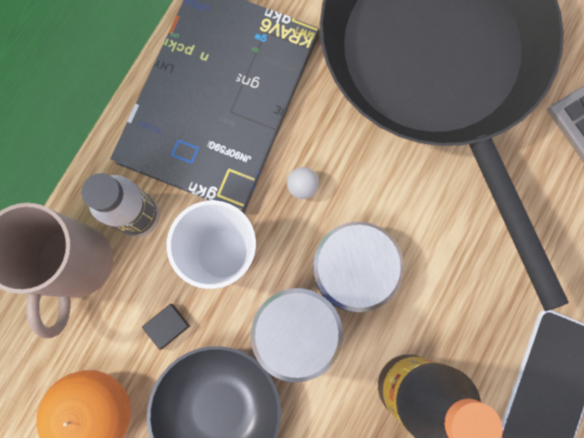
Report the depth value at the bottle seen at 120,204. No need to be exact. Spell it out.

twenty inches

How far do you reckon the block seen at 165,327 is from the bottle seen at 120,204? No need to be exact. Spell it out.

five inches

depth of the mug seen at 37,254
No need to be exact. Spell it out.

twenty-four inches

